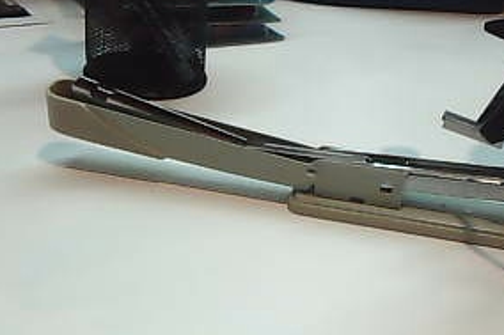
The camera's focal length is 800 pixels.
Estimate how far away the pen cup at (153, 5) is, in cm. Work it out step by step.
True span: about 7.6 cm
Opposite edges: (87, 1), (206, 9)
Span in pixels = sqrt((206 - 87)^2 + (9 - 1)^2) = 119 px
Depth = focal length * true span / span in pixels = 800 * 7.6 / 119 = 51.1 cm
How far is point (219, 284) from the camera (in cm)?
36.8
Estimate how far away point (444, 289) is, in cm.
38.7
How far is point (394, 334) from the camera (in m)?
0.353
